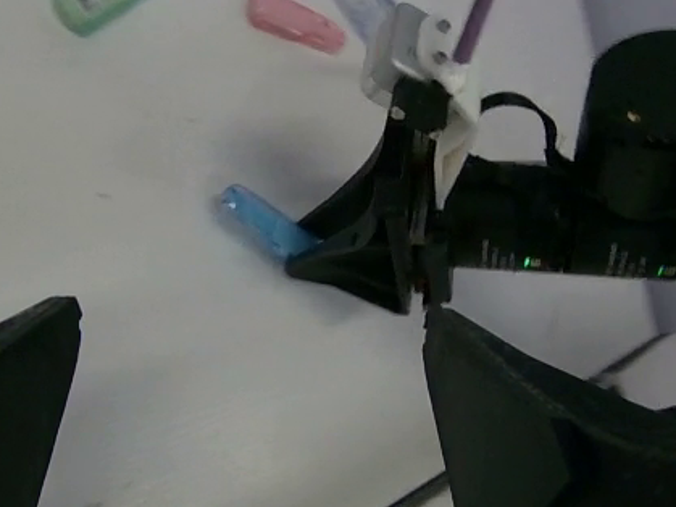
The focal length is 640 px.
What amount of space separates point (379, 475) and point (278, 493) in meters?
0.092

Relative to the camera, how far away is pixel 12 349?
10.8 cm

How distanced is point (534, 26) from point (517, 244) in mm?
482

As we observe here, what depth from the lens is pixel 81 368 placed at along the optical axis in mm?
312

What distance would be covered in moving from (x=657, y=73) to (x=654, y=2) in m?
0.641

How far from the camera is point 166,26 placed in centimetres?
37.6

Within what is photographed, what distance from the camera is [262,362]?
15.49 inches

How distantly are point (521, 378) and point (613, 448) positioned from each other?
0.030 meters

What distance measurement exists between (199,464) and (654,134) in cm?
27.6

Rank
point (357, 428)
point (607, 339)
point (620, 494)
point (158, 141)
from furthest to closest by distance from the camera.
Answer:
point (607, 339)
point (357, 428)
point (158, 141)
point (620, 494)

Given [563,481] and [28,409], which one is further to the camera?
[28,409]

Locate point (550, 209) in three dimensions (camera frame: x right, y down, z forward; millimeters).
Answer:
(99, -21, 309)

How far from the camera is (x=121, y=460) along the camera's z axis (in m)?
0.321

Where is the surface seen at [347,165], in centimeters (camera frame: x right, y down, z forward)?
(0.6, -6.5, 47.2)

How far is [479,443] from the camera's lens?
4.36 inches

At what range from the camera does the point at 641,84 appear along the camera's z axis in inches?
9.77

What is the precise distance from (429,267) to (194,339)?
14.1 centimetres

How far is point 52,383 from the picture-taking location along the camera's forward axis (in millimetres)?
129

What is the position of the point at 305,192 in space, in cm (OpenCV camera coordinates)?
(-2.3, -4.2, 43.8)

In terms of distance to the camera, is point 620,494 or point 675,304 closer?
point 620,494

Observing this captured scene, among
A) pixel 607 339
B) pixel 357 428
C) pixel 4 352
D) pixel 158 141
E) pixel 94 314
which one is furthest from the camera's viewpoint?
pixel 607 339

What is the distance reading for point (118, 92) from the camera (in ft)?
1.138
